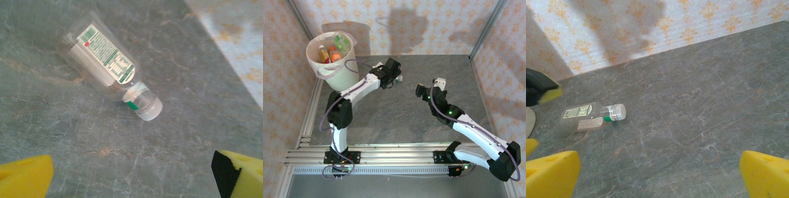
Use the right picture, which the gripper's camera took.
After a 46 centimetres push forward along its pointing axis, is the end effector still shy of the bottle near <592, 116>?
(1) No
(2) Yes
(1) No
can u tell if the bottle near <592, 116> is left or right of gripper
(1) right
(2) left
(2) left
